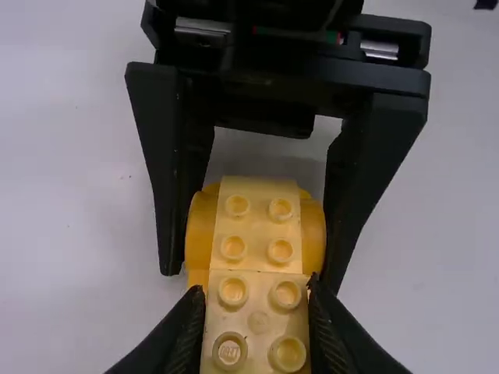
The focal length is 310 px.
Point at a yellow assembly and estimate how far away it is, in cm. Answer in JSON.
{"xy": [311, 234], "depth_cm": 11.0}
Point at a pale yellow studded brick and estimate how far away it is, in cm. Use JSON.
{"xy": [257, 315], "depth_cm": 9.1}
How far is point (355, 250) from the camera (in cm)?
15.1
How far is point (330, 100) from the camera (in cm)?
10.6
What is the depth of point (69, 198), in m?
0.155
